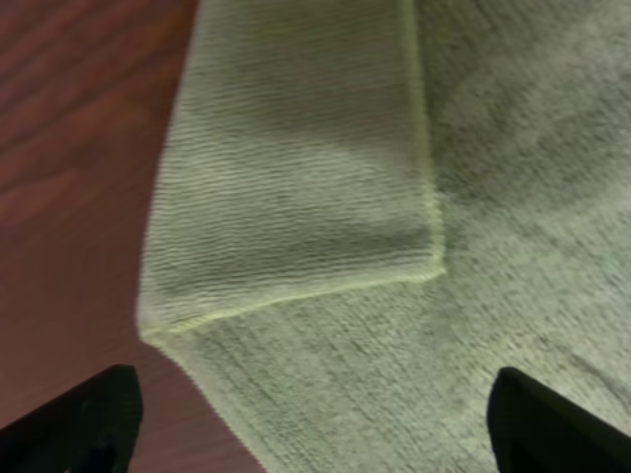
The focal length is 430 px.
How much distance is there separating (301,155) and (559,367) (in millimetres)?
124

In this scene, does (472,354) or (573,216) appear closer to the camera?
(573,216)

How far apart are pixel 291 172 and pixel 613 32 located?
0.359ft

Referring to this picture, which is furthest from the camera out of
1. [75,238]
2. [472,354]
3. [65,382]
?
[65,382]

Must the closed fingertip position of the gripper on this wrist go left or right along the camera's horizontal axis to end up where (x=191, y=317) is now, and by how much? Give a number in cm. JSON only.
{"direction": "left", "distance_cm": 4.6}

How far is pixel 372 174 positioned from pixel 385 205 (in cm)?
1.2

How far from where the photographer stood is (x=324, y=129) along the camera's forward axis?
15.4 cm

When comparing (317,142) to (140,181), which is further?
(140,181)

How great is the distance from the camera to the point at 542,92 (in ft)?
0.443

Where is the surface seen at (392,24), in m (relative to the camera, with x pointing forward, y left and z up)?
(0.139, -0.025, 0.069)

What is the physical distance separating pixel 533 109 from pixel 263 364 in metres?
0.145

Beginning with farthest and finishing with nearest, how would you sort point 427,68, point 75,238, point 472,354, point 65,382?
point 65,382 > point 75,238 > point 472,354 > point 427,68

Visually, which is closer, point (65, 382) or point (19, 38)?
point (19, 38)

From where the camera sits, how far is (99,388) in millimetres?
79

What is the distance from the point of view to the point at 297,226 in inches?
6.52

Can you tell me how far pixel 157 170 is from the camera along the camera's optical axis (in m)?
0.174

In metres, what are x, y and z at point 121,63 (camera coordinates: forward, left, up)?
(0.164, 0.076, 0.067)

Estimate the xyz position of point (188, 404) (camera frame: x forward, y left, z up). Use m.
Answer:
(0.205, 0.062, -0.081)

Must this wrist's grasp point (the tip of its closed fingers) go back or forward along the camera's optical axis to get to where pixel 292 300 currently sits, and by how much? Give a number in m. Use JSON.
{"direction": "forward", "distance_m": 0.079}

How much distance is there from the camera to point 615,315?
0.485 ft

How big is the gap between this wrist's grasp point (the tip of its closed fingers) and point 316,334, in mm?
83

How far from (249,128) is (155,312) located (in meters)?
0.080

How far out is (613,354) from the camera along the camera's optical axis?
152 millimetres

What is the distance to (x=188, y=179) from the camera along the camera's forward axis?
162 mm

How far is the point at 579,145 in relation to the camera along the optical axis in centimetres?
13.7

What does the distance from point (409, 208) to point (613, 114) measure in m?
0.068

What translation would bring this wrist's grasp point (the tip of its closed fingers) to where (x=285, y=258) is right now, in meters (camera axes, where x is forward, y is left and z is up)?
(0.073, 0.010, 0.025)
